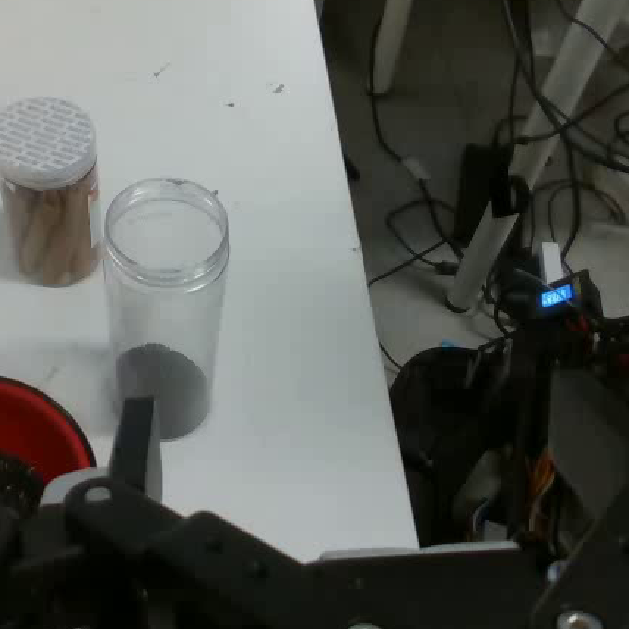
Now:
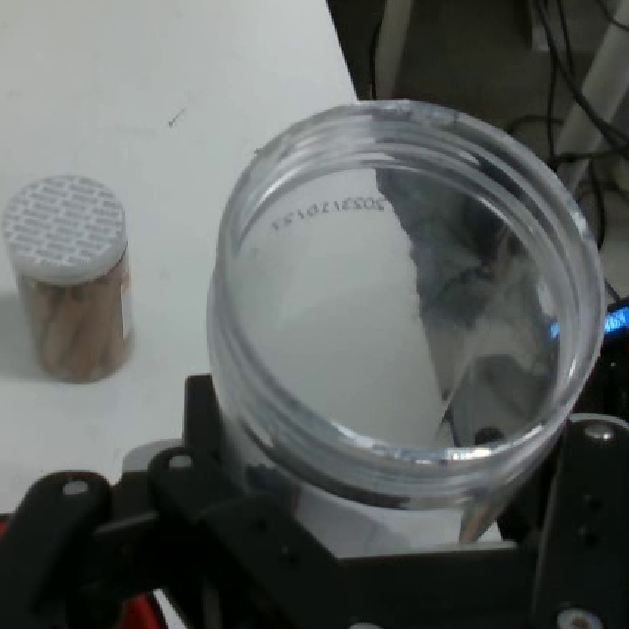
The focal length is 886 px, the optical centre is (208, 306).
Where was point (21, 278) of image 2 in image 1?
[3, 182]
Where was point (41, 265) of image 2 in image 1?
[19, 168]
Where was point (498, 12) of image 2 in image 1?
[500, 15]
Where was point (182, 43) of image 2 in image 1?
[175, 5]
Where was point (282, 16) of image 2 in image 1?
out of view
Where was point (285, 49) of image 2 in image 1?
[267, 18]
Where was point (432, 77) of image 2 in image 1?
[430, 71]
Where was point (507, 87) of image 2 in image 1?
[500, 86]
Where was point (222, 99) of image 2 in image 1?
[205, 57]
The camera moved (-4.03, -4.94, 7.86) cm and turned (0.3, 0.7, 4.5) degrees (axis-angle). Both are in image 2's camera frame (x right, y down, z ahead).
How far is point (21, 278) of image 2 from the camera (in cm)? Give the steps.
In image 1: (3, 182)
Lens distortion: small
With the camera's turn undone = (3, 182) rotated by (-0.3, -0.7, -4.5) degrees = (-17, 203)
Disparity in y = 203 − 278 = -75 px
Pixels from centre = 203 − 306 = -103 px
Depth = (focal length × move down − pixels from centre × move ahead) ÷ disparity = (886 × (-4.94) − (-103) × 7.86) ÷ (-75) = (-4376.84 − (-809.58)) ÷ (-75) = -3567.26 ÷ (-75) = 47.6 cm
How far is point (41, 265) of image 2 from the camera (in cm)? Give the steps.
In image 1: (19, 168)
Lens distortion: small
With the camera's turn undone = (19, 168) rotated by (-0.3, -0.7, -4.5) degrees = (-2, 188)
Disparity in y = 188 − 265 = -77 px
Pixels from centre = 188 − 306 = -118 px
Depth = (focal length × move down − pixels from centre × move ahead) ÷ disparity = (886 × (-4.94) − (-118) × 7.86) ÷ (-77) = (-4376.84 − (-927.48)) ÷ (-77) = -3449.36 ÷ (-77) = 44.8 cm
